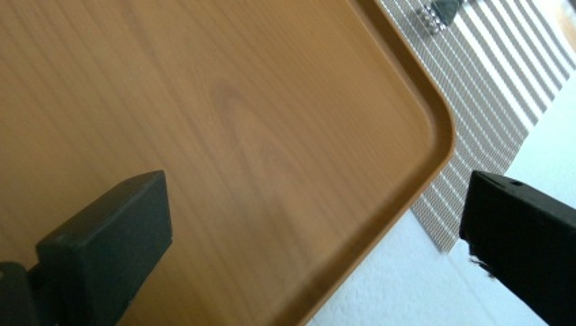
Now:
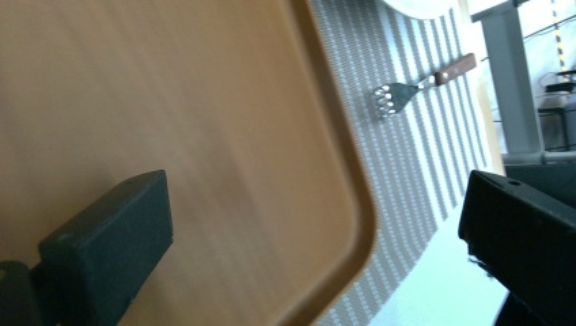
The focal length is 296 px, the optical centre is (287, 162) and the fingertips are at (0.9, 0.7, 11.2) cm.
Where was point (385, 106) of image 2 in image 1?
[434, 22]
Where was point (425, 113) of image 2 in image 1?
[478, 21]
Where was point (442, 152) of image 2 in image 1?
[511, 58]
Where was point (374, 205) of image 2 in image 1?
[449, 112]
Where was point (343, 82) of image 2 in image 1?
[385, 7]
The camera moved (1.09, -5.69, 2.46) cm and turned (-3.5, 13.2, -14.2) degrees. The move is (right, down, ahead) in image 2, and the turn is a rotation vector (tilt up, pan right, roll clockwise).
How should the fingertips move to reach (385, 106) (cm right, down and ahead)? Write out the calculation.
Same point in image 1: (434, 22)
Lens distortion: small
Corrected for the turn = (434, 22) rotated by (3.5, -13.2, 14.2) degrees = (389, 44)
Disparity in y = 44 - 106 = -62 px
Pixels from centre = 44 - 162 = -118 px
Depth = (focal length * move down - pixels from centre * move ahead) / disparity = (296 * (-5.69) - (-118) * 2.46) / (-62) = (-1684.24 - (-290.28)) / (-62) = -1393.96 / (-62) = 22.5 cm
Right of the camera = (x - centre x) * depth / focal length = (385 - 287) * 22.5 / 296 = 7.4 cm
Down from the camera = (y - centre y) * depth / focal length = (106 - 162) * 22.5 / 296 = -4.3 cm
From the fingertips = (right, down, depth) - fingertips = (7.4, -4.3, 22.5) - (0.9, 0.7, 11.2) = (6.5, -5.0, 11.3) cm
Between the fingers? no
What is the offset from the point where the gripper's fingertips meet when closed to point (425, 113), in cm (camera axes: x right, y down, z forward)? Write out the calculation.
Same point in image 1: (478, 21)
Lens distortion: small
Corrected for the turn = (478, 21) rotated by (3.5, -13.2, 14.2) degrees = (423, 56)
Disparity in y = 56 - 113 = -57 px
Pixels from centre = 56 - 162 = -106 px
Depth = (focal length * move down - pixels from centre * move ahead) / disparity = (296 * (-5.69) - (-106) * 2.46) / (-57) = (-1684.24 - (-260.76)) / (-57) = -1423.48 / (-57) = 25.0 cm
Right of the camera = (x - centre x) * depth / focal length = (425 - 287) * 25.0 / 296 = 11.7 cm
Down from the camera = (y - centre y) * depth / focal length = (113 - 162) * 25.0 / 296 = -4.1 cm
From the fingertips = (right, down, depth) - fingertips = (11.7, -4.1, 25.0) - (0.9, 0.7, 11.2) = (10.8, -4.8, 13.8) cm
Between the fingers? no
